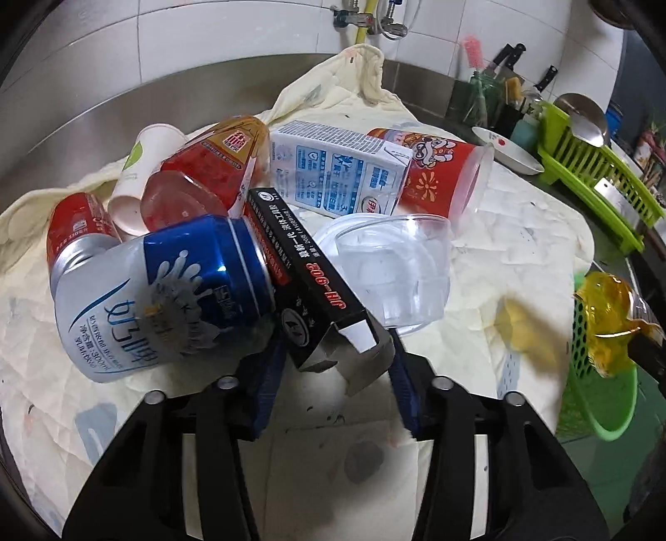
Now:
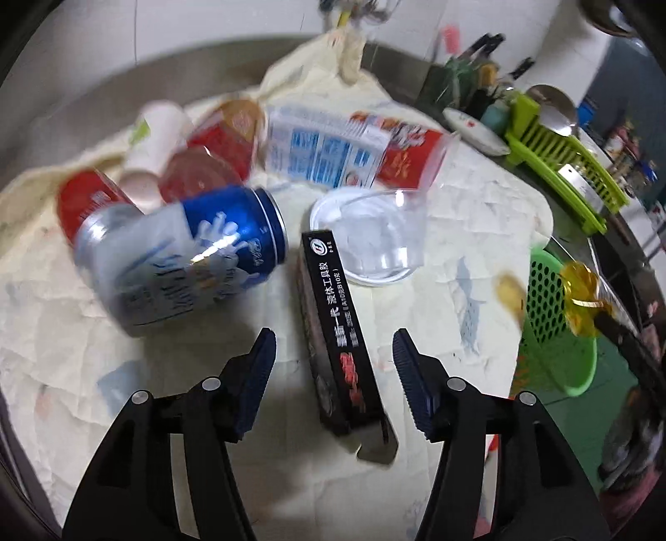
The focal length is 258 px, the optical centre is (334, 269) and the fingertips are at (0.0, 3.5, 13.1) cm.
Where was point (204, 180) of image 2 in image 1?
[187, 208]
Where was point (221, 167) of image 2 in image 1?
[201, 194]
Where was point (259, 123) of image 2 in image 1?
[258, 141]
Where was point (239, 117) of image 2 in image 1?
[232, 135]
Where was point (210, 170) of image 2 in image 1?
[191, 197]
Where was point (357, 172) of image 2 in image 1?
[374, 195]
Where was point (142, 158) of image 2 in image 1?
[130, 183]
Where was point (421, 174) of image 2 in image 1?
[452, 197]
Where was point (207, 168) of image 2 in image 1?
[187, 195]
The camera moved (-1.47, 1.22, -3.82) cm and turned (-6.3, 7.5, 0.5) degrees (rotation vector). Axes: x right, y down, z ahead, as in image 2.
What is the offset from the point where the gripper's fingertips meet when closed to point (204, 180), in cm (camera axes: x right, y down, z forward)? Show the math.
Same point in image 1: (187, 208)
Lens distortion: large, but it has little effect on this depth
With the camera's turn undone = (187, 208) rotated by (6.3, -7.5, -0.5) degrees = (131, 171)
Shift in x = 131 - 204 = -73 px
Pixels from centre = 131 - 334 = -203 px
Depth = (focal length × move right - pixels from centre × move ahead) / shift = (258 × (-1.47) - (-203) × (-3.82)) / (-73) = (-379.26 - 775.46) / (-73) = -1154.72 / (-73) = 15.8 cm
Right of the camera ≈ -9.3 cm
Down from the camera ≈ -6.3 cm
Offset = (right, down, depth) - fingertips = (-9.3, -6.3, 15.8) - (0.0, 3.5, 13.1) = (-9.3, -9.8, 2.7) cm
Would the fingertips close on that exact spot? no
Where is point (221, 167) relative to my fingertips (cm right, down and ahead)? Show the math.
Same point in image 1: (201, 194)
Lens distortion: large, but it has little effect on this depth
With the camera's turn undone = (201, 194) rotated by (6.3, -7.5, -0.5) degrees = (147, 156)
Shift in x = 147 - 221 = -74 px
Pixels from centre = 147 - 334 = -187 px
Depth = (focal length × move right - pixels from centre × move ahead) / shift = (258 × (-1.47) - (-187) × (-3.82)) / (-74) = (-379.26 - 714.34) / (-74) = -1093.6 / (-74) = 14.8 cm
Right of the camera ≈ -7.5 cm
Down from the camera ≈ -6.7 cm
Offset = (right, down, depth) - fingertips = (-7.5, -6.7, 14.8) - (0.0, 3.5, 13.1) = (-7.5, -10.2, 1.7) cm
Would the fingertips close on that exact spot? no
